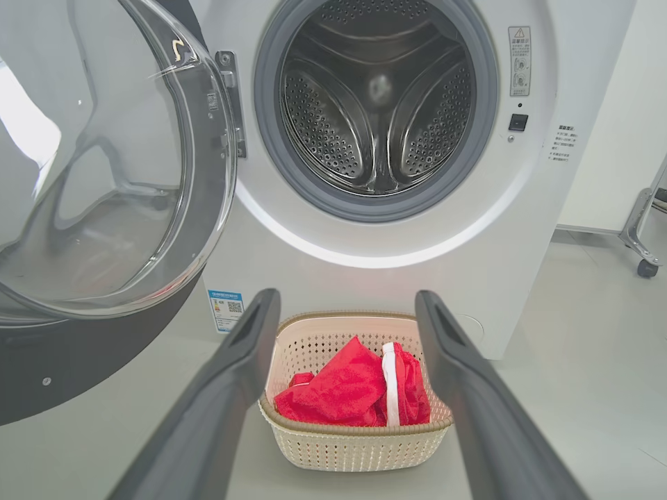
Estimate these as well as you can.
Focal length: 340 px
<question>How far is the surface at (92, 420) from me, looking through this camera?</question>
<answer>475 mm</answer>
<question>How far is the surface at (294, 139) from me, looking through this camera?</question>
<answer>541 mm</answer>
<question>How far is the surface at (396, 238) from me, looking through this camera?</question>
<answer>577 mm</answer>
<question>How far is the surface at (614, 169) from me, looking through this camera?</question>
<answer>1036 mm</answer>
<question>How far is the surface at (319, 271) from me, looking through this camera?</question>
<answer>625 mm</answer>
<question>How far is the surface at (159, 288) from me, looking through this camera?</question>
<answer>321 mm</answer>
